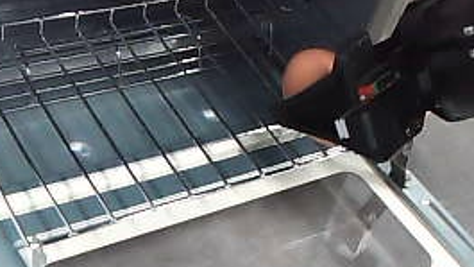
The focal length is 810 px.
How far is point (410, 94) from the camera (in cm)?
43.4
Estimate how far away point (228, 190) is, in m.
0.51
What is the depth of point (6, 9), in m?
0.55
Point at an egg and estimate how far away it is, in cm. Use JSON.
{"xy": [306, 65], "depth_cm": 45.9}
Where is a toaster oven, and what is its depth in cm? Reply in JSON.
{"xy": [65, 15], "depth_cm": 56.0}
